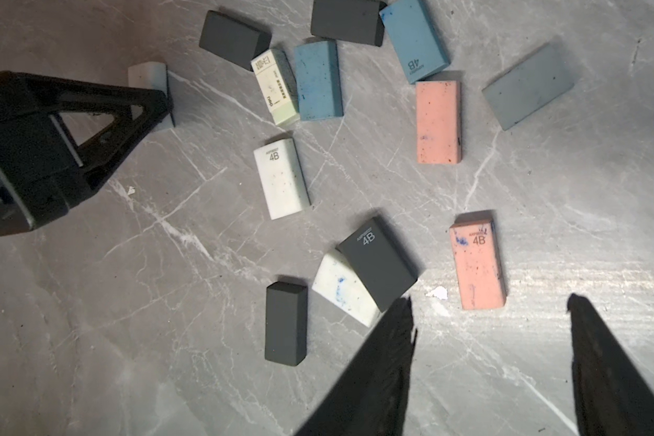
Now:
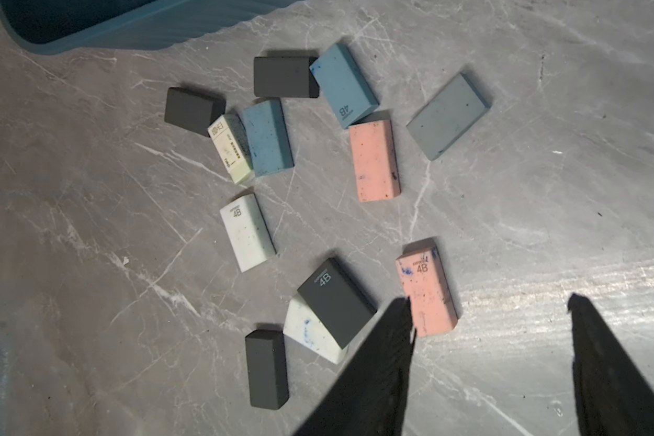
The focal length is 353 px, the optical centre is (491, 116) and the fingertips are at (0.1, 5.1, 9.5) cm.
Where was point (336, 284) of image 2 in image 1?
[379, 244]
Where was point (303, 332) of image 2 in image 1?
[335, 290]
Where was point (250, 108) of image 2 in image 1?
[303, 46]
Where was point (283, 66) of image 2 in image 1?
[350, 7]
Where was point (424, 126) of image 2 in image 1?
[502, 94]
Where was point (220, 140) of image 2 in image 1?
[264, 75]
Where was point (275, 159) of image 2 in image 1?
[327, 105]
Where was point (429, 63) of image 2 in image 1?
[512, 28]
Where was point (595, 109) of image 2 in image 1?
out of view
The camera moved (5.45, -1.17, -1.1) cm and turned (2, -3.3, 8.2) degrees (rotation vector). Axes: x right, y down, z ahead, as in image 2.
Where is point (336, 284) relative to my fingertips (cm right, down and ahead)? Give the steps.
Same point in image 1: (379, 244)
Lens distortion: small
Corrected for the turn = (379, 244) rotated by (-2, 3.3, -8.2) degrees = (420, 269)
Disparity in x = 420 - 336 = 84 px
Pixels from centre = 420 - 491 = -71 px
Depth = (focal length * move right - pixels from centre * move ahead) / disparity = (353 * 5.45 - (-71) * (-1.1)) / 84 = (1923.85 - 78.1) / 84 = 1845.75 / 84 = 22.0 cm
Right of the camera ~ -9.6 cm
Down from the camera ~ 9.7 cm
From the fingertips = (right, down, depth) - fingertips = (-9.6, 9.7, 22.0) - (0.1, 5.1, 9.5) = (-9.7, 4.6, 12.5) cm
Between the fingers? no
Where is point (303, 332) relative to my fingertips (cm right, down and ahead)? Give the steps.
Same point in image 1: (335, 290)
Lens distortion: small
Corrected for the turn = (335, 290) rotated by (-2, 3.3, -8.2) degrees = (383, 321)
Disparity in x = 383 - 303 = 80 px
Pixels from centre = 383 - 491 = -108 px
Depth = (focal length * move right - pixels from centre * move ahead) / disparity = (353 * 5.45 - (-108) * (-1.1)) / 80 = (1923.85 - 118.8) / 80 = 1805.05 / 80 = 22.6 cm
Right of the camera ~ -12.1 cm
Down from the camera ~ 13.0 cm
From the fingertips = (right, down, depth) - fingertips = (-12.1, 13.0, 22.6) - (0.1, 5.1, 9.5) = (-12.2, 7.9, 13.1) cm
Between the fingers? no
